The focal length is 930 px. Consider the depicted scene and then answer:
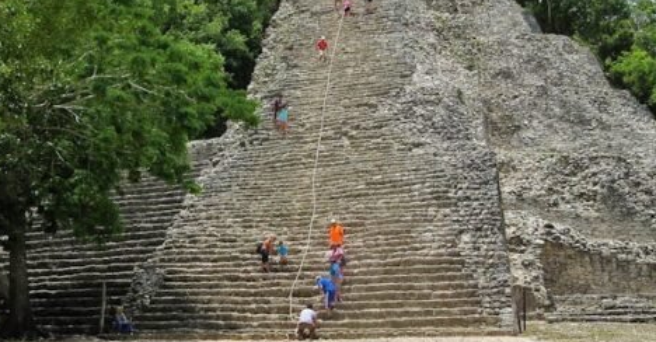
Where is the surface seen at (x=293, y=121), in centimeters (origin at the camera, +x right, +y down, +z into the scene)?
(-85, -124, 2304)

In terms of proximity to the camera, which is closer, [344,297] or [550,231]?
[344,297]

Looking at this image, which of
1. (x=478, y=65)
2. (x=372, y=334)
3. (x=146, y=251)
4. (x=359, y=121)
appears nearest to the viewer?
(x=372, y=334)

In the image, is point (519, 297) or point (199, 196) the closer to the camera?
point (519, 297)

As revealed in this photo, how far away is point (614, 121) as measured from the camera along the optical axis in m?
27.8

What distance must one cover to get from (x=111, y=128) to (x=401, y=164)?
7.34 metres

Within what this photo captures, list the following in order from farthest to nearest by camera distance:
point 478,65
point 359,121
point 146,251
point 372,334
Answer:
1. point 478,65
2. point 359,121
3. point 146,251
4. point 372,334

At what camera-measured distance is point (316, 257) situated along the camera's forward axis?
650 inches

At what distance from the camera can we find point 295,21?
30941 mm

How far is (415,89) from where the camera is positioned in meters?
24.0

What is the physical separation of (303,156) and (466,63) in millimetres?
10552

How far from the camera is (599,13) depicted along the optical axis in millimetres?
39354

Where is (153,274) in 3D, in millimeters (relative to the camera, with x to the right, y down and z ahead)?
(-3160, 1863, 16927)

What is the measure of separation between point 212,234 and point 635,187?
36.9 ft

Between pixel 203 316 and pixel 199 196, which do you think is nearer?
pixel 203 316

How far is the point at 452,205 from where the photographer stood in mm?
17504

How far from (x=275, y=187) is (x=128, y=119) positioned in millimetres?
5677

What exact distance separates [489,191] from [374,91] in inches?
278

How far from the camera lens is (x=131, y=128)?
14533mm

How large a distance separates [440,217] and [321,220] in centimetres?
231

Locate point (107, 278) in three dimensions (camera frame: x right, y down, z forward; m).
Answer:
(-4.21, 2.04, 17.83)

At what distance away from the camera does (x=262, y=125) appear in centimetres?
2318

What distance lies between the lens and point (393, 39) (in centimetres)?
2831
